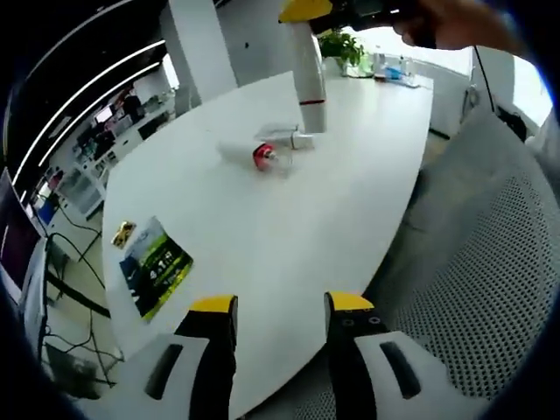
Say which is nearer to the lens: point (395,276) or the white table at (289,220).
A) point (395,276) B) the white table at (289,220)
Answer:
A
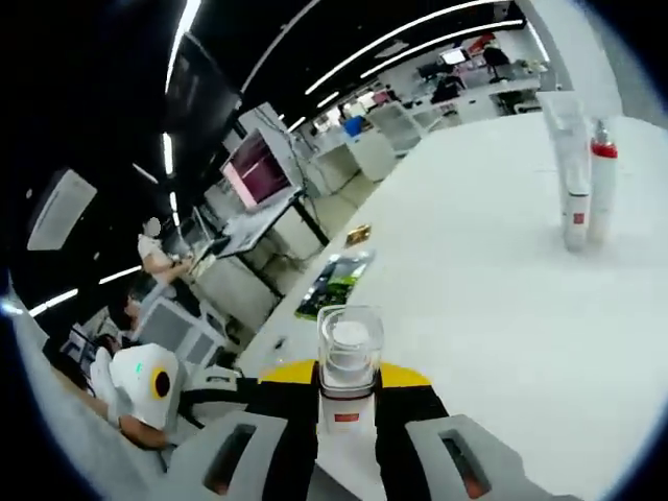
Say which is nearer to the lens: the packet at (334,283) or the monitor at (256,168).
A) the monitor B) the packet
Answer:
B
